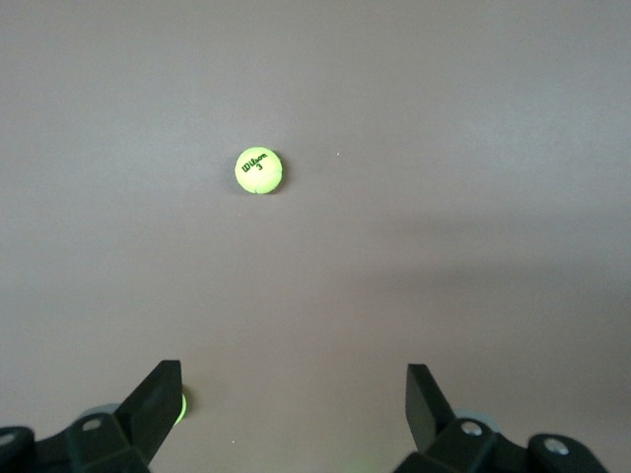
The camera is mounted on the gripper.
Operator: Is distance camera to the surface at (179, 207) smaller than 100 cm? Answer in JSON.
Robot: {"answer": true}
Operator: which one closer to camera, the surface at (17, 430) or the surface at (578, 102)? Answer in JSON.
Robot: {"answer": "surface at (17, 430)"}
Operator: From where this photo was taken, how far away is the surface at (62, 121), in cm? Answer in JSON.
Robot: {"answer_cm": 59.2}
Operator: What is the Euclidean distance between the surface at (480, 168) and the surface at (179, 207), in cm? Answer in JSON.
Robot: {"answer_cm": 48.1}
